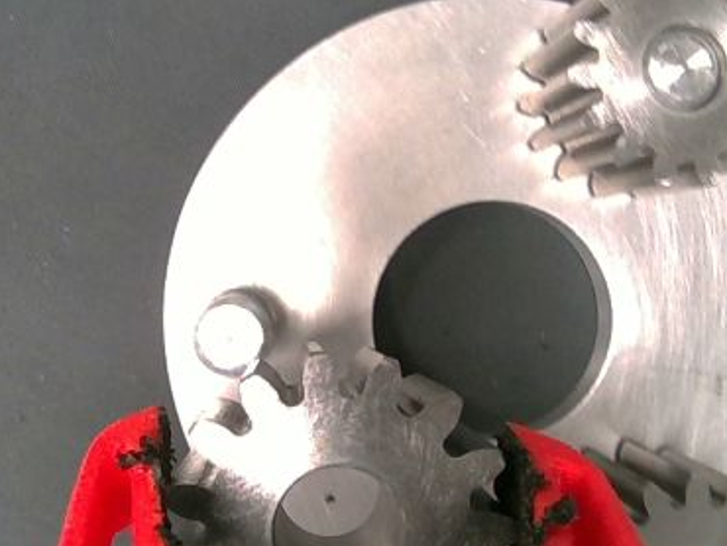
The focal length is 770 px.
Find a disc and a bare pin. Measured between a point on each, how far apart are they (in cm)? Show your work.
Disc: pixel (718, 289), depth ≈ 15.8 cm
Bare pin: pixel (232, 332), depth ≈ 13.2 cm
Difference across the image ≈ 10.1 cm
Depth difference = 15.8 − 13.2 = 2.6 cm
Straight-line distance = √(difference across the image² + depth difference²) = √(10.1² + 2.6²) = 10.4 cm
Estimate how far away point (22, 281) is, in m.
0.164
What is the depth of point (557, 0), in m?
0.166
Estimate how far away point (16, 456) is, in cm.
16.4
